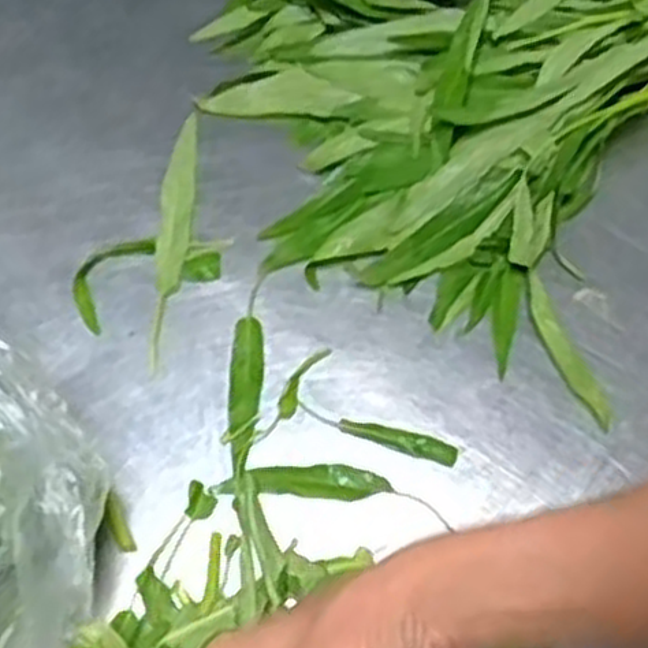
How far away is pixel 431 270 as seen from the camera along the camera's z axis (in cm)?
62.1

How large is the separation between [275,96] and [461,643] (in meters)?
0.418

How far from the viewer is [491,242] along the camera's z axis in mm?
621

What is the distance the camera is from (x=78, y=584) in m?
0.495

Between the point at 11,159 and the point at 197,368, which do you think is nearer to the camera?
the point at 197,368

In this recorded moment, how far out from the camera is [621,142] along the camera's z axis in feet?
2.174

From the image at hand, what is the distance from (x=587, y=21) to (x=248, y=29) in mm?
229

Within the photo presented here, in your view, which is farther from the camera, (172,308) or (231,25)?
(231,25)

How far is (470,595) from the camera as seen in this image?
0.361m

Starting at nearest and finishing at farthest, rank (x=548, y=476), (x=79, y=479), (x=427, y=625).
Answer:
(x=427, y=625) → (x=79, y=479) → (x=548, y=476)

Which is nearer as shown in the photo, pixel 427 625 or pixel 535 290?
pixel 427 625

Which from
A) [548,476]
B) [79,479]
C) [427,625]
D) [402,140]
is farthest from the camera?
[402,140]

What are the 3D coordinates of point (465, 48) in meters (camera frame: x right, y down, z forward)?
(0.091, -0.176, 0.640)

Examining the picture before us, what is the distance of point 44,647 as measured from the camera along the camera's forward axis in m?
0.497

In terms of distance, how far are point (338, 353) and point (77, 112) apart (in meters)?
0.249

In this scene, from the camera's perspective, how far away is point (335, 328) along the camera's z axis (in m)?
0.615

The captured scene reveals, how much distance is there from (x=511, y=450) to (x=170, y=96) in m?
0.329

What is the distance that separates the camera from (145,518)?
1.881 feet

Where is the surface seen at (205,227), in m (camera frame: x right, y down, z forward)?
(-0.074, -0.061, 0.647)

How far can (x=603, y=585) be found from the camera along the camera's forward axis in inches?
13.67

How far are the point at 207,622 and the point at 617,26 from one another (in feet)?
1.415

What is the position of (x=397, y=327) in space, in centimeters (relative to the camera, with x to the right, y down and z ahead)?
(4.5, 0.2, 61.4)

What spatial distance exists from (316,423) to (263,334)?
0.066m
